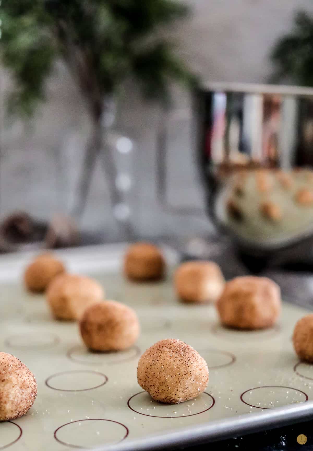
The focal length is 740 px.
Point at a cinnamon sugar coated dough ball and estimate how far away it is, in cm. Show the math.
Location: (172, 371)
Edge pixels: (138, 364), (208, 379)
Apparent size = sqrt((208 - 138)**2 + (379 - 364)**2) = 72 px
Real size ~ 3.5 cm
Depth = focal length * real size / apparent size = 740 * 3.5 / 72 = 36.0 cm
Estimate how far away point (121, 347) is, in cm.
43.6
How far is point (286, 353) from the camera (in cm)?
42.6
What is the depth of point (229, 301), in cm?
48.0
